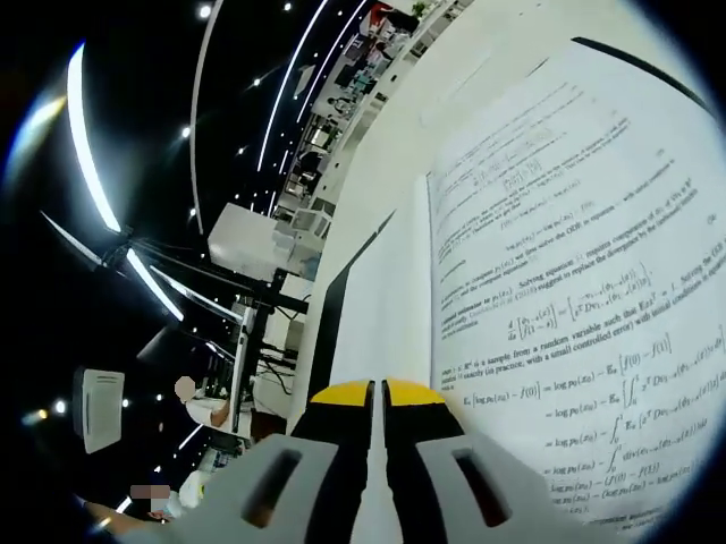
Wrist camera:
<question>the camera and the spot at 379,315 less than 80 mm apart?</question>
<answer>no</answer>
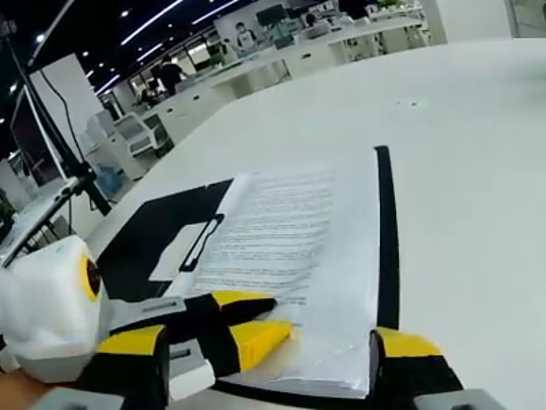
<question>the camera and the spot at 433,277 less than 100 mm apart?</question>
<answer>no</answer>
